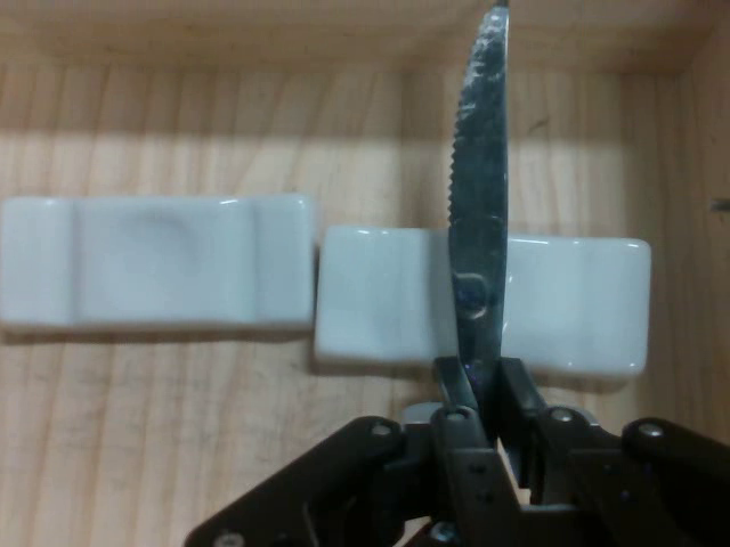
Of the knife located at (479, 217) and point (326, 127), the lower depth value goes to the knife located at (479, 217).
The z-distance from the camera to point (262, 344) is 24 cm.
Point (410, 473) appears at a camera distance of 13 cm.
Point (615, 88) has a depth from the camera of 26 cm.
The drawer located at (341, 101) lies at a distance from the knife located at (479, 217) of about 11 cm.
